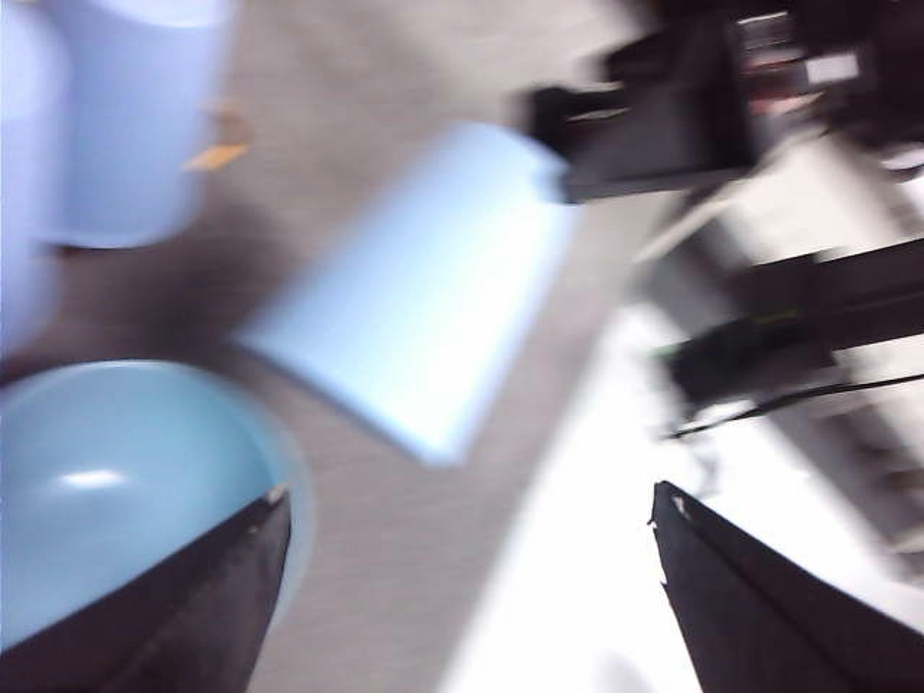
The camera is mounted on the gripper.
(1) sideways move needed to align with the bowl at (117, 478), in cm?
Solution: left: 14.9 centimetres
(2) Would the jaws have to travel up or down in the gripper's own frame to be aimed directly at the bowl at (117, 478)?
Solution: down
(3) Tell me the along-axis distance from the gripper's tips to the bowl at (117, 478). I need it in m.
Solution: 0.134 metres
